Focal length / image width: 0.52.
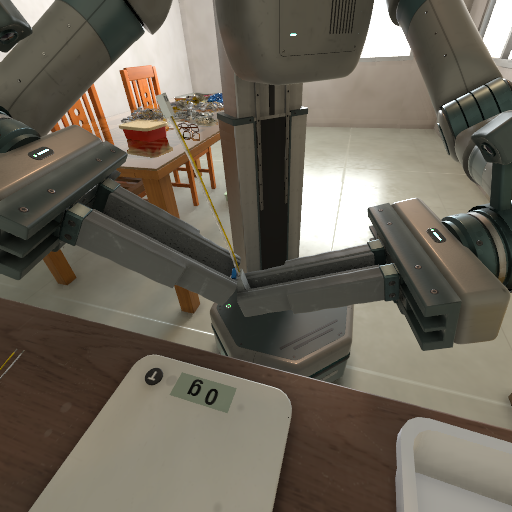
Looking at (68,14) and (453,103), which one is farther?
(453,103)

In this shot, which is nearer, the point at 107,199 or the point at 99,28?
the point at 107,199

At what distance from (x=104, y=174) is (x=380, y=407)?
1.045 ft

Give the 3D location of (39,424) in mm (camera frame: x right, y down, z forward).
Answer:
(-208, 162, 267)

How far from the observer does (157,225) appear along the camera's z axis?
231 mm

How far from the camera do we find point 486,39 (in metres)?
2.94

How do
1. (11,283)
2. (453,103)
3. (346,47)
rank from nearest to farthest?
(453,103) → (346,47) → (11,283)

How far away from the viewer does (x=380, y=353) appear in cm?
120.1

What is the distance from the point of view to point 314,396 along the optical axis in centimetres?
27.6

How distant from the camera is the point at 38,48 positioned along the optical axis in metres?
0.39

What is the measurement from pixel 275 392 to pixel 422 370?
1.14m

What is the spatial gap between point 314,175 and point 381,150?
46.61 inches

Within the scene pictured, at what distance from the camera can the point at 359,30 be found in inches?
22.04

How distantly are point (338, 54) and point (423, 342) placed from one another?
595 millimetres

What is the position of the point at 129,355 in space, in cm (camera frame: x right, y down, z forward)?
(-14.7, 11.6, 32.4)

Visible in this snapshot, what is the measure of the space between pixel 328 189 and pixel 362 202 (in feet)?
1.21

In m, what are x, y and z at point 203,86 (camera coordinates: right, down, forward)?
(-0.890, -2.873, 4.719)

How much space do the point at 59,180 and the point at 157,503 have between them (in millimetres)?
237

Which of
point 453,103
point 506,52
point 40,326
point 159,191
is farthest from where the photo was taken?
point 506,52

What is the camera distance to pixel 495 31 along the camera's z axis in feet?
9.05

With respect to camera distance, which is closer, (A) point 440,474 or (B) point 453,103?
(A) point 440,474

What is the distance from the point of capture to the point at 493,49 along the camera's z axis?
8.996 ft

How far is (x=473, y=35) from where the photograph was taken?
1.476 feet
